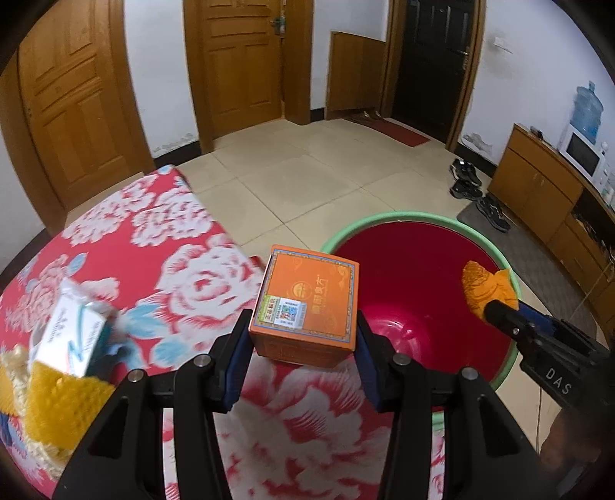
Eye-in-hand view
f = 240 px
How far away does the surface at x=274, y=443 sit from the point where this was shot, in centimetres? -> ~10.6 cm
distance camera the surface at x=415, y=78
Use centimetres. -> ~169.5 cm
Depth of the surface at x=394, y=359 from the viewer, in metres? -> ~0.073 m
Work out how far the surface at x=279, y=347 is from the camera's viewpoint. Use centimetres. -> ~9.9 cm
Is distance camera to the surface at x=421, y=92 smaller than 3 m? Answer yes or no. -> Yes
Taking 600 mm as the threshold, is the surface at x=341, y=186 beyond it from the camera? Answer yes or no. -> Yes
